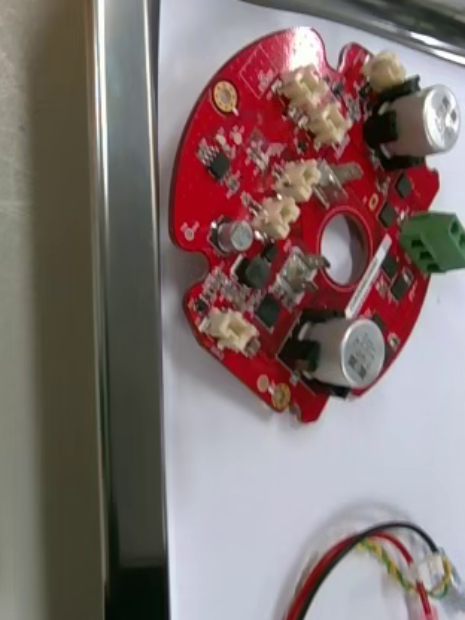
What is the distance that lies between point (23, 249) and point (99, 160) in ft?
0.101

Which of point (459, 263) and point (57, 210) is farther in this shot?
point (459, 263)

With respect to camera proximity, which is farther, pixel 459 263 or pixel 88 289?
pixel 459 263

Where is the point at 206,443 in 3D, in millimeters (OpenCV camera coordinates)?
(-6, 32, 140)

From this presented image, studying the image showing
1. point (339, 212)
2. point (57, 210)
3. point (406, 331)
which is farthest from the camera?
point (406, 331)

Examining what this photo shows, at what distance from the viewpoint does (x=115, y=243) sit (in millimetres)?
103

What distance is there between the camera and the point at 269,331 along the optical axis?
13.8 cm

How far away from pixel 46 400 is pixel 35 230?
0.118 ft

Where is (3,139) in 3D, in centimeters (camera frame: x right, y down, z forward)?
(-4.7, -3.5, 12.1)

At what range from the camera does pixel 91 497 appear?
4.90 inches

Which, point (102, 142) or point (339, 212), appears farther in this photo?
point (339, 212)

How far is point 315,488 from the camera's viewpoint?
0.155 meters

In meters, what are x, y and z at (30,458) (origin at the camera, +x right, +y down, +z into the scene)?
(-0.042, 0.031, 0.118)

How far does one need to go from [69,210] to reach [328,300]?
2.59 inches

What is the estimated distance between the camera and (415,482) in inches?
6.87

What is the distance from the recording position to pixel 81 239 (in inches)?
5.03

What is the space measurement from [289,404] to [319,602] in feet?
0.183

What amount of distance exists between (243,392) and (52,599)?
0.211 ft

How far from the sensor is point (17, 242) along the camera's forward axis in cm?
12.0

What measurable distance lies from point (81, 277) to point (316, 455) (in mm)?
77

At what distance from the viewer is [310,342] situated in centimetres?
13.5

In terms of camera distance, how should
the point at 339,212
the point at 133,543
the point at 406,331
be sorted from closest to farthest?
the point at 133,543 < the point at 339,212 < the point at 406,331

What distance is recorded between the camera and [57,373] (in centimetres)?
12.3
